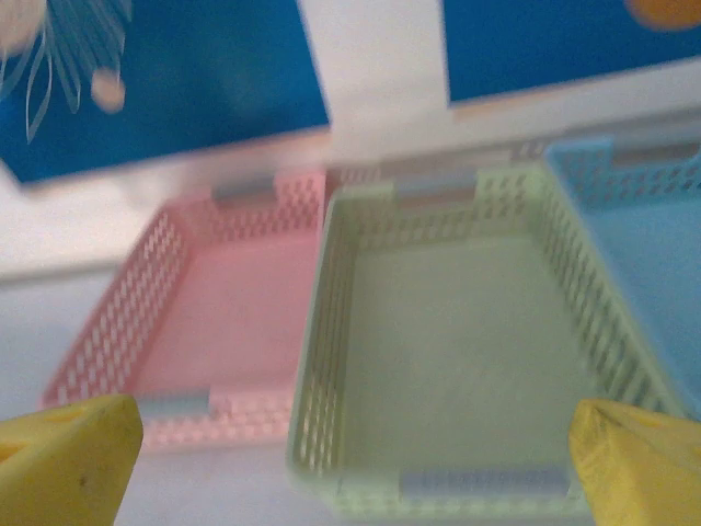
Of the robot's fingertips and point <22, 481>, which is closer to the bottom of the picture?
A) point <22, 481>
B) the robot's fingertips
A
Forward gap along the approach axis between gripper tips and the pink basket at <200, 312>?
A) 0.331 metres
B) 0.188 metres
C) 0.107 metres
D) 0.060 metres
A
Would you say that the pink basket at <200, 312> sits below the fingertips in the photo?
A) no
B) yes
A
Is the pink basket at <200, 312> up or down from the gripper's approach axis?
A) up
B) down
B
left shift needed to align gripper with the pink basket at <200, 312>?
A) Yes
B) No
A
